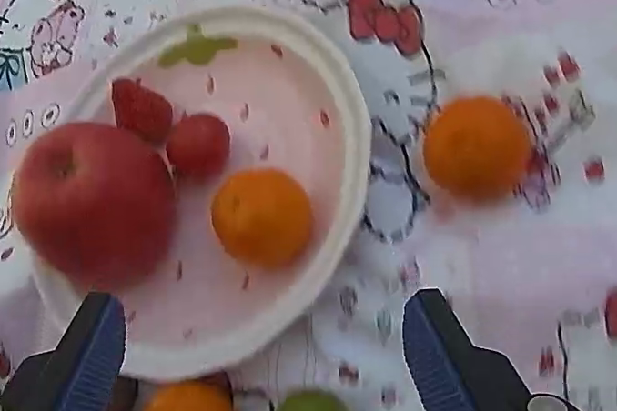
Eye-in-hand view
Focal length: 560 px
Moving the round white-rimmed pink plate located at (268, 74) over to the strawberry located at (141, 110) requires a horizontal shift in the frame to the left.
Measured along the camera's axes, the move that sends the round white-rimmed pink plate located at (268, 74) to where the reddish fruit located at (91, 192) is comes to 7.9 cm left, 6.0 cm down and 5.2 cm back.
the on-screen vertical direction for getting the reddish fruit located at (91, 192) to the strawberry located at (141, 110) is up
